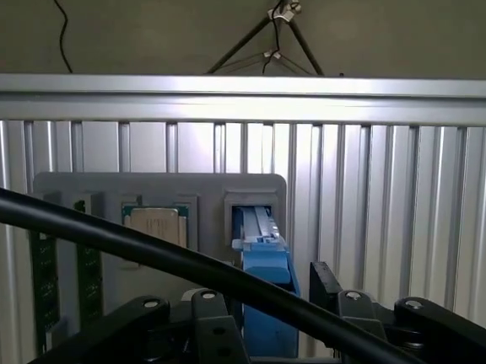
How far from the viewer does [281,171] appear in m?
0.276

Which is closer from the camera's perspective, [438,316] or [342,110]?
[438,316]

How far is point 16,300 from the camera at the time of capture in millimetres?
287

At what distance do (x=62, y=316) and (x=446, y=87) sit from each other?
37.4 cm

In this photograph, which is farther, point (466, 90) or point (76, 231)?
point (466, 90)

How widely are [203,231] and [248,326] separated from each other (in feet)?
0.540

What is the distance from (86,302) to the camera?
263 mm

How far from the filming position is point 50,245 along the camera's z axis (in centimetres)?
26.9

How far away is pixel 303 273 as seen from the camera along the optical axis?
282 mm

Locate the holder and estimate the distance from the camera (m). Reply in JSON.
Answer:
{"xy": [161, 190], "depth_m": 0.270}

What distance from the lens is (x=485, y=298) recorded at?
282 mm

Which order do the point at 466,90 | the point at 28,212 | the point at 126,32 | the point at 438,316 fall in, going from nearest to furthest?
the point at 28,212 < the point at 438,316 < the point at 466,90 < the point at 126,32

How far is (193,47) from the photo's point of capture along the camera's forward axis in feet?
3.600

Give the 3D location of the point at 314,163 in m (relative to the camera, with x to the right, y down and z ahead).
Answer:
(0.060, -0.016, 0.276)

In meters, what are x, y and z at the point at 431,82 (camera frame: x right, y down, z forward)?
(0.156, -0.082, 0.269)

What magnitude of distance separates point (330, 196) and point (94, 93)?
0.700 feet

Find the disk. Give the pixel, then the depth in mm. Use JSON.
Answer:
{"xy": [266, 270], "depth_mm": 111}

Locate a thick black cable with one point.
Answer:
(106, 232)

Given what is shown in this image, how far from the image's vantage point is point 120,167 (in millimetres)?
277

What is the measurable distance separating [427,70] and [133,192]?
3.827 ft
